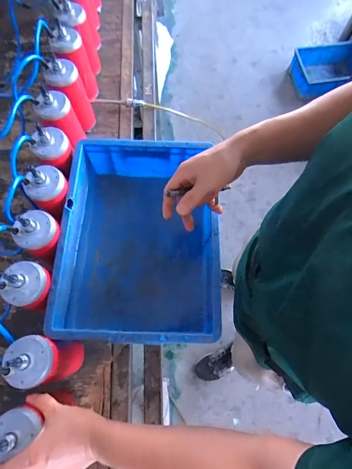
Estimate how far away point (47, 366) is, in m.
0.47
